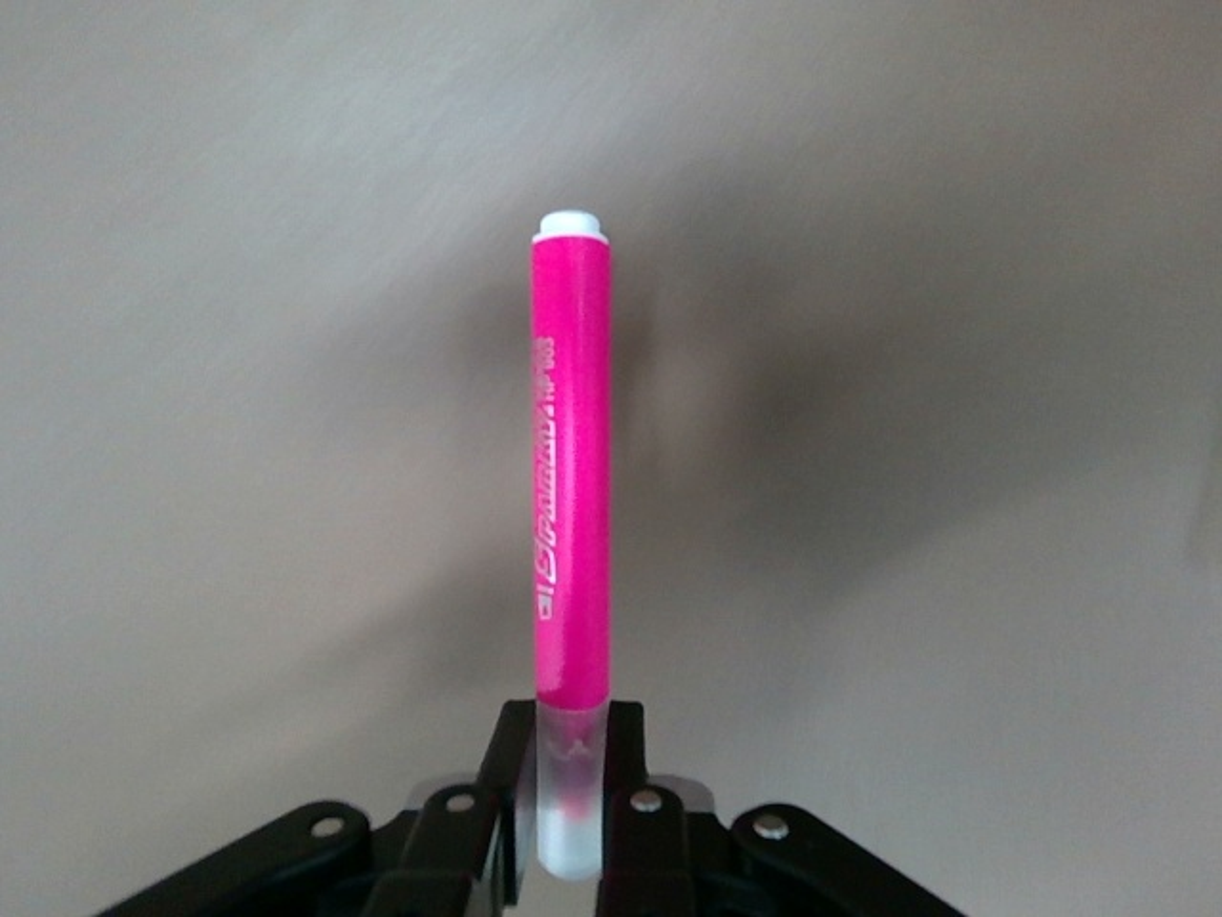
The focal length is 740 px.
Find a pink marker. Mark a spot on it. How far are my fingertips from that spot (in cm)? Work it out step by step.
Where the fingertips would meet: at (570, 746), depth ≈ 16.4 cm
Pink marker: at (569, 253), depth ≈ 12.8 cm
Ahead = object depth − fingertip depth = 12.8 − 16.4 = -3.6 cm
Right of the fingertips ≈ 0.2 cm
Down from the fingertips ≈ -9.9 cm
Total distance = √(ahead² + right² + down²) = √((-3.6)² + 0.2² + (-9.9)²) = 10.5 cm
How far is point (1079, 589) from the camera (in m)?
0.210
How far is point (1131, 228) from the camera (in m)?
0.177
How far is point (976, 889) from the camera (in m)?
0.245
